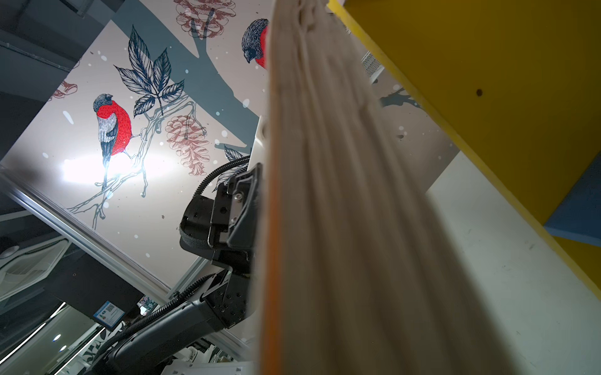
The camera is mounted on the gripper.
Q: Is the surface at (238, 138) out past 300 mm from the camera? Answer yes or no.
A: yes
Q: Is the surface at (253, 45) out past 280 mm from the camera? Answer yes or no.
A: yes
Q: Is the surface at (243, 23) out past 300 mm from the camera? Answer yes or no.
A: yes
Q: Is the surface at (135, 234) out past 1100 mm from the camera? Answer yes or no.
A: no
